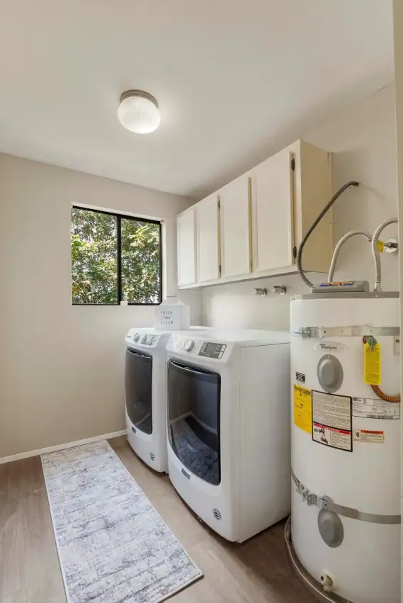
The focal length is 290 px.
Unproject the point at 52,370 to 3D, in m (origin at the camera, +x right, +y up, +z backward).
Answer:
(-1.32, -0.62, -2.58)

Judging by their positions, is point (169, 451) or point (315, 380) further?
point (169, 451)

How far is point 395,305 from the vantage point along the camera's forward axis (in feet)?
3.61

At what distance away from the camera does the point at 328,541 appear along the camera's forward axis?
46.7 inches

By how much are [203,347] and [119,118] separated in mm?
1502

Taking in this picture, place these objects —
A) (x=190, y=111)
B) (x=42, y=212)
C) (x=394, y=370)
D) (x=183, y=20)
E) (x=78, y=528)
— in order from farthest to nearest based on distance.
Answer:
(x=42, y=212) > (x=190, y=111) > (x=78, y=528) > (x=183, y=20) > (x=394, y=370)

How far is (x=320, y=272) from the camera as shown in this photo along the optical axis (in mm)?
1955

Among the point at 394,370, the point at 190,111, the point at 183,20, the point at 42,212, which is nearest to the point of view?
the point at 394,370

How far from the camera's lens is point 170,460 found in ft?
6.43

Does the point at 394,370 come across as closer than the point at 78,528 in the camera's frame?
Yes

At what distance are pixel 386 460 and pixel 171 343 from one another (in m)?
1.34

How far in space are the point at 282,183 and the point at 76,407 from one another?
255 centimetres

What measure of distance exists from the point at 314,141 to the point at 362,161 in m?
0.44

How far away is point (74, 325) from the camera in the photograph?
2.71m

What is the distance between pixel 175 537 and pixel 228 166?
2786 millimetres

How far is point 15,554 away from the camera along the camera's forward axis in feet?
4.71

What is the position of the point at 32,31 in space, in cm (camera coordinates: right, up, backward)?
(-78, 125, -139)

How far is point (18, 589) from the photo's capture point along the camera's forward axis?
1238 mm

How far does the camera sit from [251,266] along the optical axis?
7.28 feet

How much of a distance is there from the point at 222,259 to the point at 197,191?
114cm

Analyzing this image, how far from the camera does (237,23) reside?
135cm

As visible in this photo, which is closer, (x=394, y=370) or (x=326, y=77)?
(x=394, y=370)

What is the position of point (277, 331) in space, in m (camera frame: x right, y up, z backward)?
(0.57, -0.23, -2.15)
